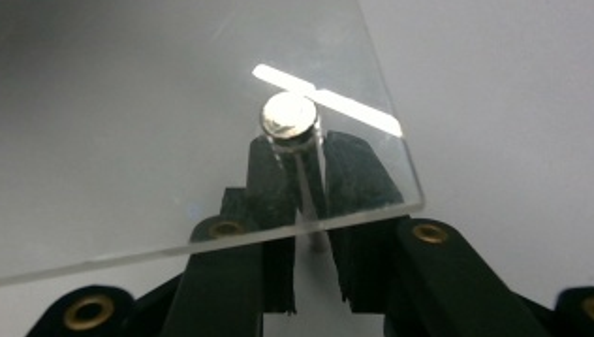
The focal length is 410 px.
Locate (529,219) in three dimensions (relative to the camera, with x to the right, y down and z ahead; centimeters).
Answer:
(6.8, 1.5, 12.5)

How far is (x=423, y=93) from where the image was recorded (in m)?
0.145

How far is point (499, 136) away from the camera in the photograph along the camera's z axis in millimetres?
138

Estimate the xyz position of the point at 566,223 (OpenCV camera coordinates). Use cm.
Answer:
(7.9, 1.6, 12.5)

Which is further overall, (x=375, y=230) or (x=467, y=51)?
(x=467, y=51)

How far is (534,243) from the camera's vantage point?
12.2 centimetres

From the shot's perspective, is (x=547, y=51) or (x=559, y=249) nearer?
(x=559, y=249)

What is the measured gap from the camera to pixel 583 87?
0.149 meters

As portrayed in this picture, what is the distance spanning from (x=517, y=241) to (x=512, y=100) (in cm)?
5.2

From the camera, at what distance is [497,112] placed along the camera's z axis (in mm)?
142

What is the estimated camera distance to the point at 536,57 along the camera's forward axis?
0.509 feet

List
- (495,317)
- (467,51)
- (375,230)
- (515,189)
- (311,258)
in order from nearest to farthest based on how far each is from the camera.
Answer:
(495,317) < (375,230) < (311,258) < (515,189) < (467,51)

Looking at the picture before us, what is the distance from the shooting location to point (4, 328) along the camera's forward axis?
0.103 m

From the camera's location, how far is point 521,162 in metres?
0.134

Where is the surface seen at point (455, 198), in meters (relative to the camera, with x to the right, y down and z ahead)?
(0.048, 0.009, 0.127)

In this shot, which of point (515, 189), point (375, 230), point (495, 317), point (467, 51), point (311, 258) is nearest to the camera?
point (495, 317)

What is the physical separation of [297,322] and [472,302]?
60 mm

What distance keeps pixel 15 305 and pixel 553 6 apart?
216 millimetres

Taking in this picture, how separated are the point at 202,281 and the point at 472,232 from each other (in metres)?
0.089

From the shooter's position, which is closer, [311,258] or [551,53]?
[311,258]

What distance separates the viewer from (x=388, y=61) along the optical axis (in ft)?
0.492

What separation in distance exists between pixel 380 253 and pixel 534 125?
9.7cm

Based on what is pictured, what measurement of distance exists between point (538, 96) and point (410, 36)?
0.162 feet
